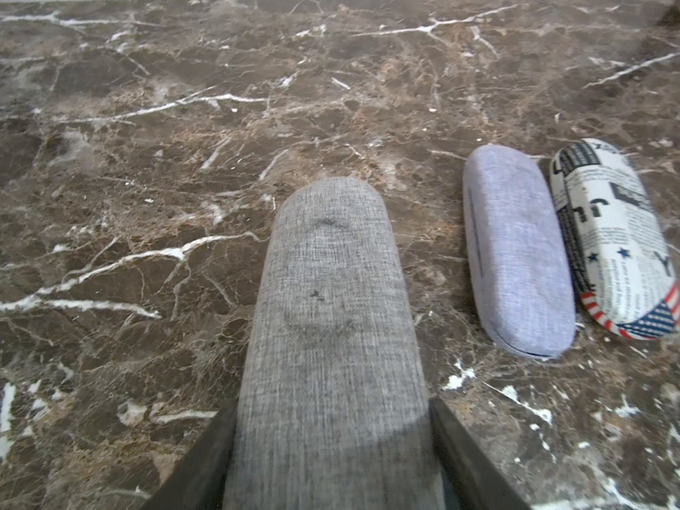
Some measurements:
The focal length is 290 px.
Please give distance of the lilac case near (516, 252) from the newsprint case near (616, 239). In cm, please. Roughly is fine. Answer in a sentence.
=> The Euclidean distance from the lilac case near (516, 252) to the newsprint case near (616, 239) measures 8 cm.
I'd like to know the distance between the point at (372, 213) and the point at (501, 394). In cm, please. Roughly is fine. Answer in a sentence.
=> The actual distance between the point at (372, 213) and the point at (501, 394) is close to 15 cm.
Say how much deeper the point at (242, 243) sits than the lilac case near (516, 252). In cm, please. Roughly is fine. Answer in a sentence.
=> The camera's distance to the point at (242, 243) is greater than its distance to the lilac case near (516, 252) by 3 cm.
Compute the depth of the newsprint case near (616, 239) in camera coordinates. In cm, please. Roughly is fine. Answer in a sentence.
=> Seen from the camera, the newsprint case near (616, 239) lies at a depth of 20 cm.
